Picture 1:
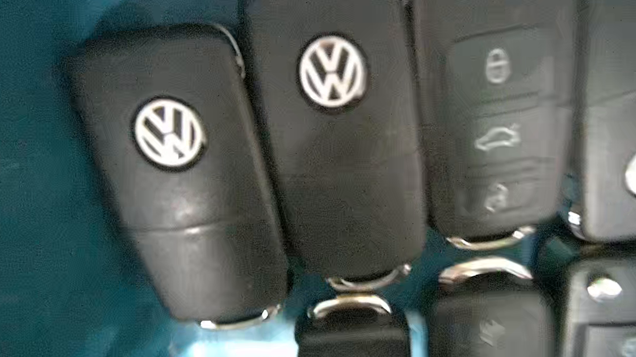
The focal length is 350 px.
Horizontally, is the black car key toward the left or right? left
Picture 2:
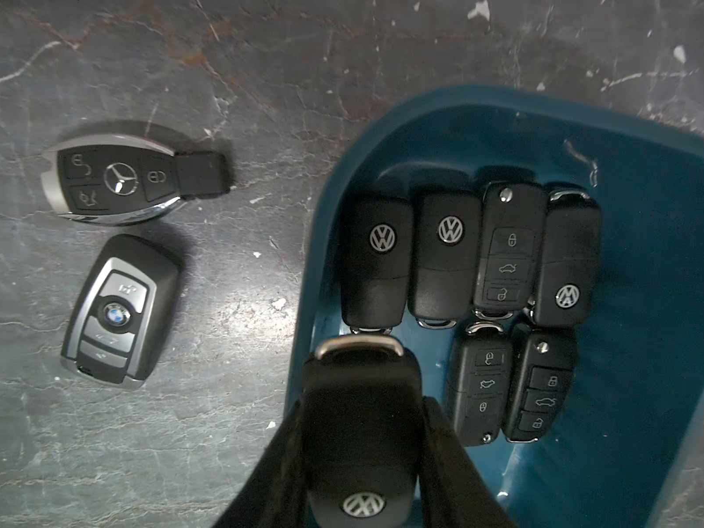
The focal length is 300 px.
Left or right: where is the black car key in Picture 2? right
